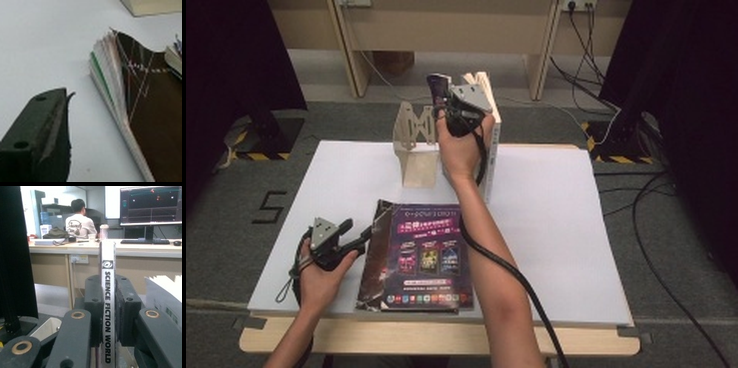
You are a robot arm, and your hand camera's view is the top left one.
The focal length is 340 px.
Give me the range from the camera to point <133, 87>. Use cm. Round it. About 18 cm
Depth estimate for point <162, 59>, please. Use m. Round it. About 0.21 m
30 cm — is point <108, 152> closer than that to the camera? Yes
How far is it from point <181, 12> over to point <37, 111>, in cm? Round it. About 22 cm
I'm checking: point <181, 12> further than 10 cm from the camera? Yes
